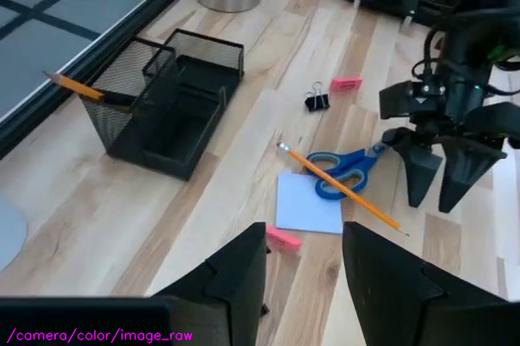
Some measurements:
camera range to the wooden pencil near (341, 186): 0.39 m
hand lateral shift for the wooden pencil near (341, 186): right: 0.07 m
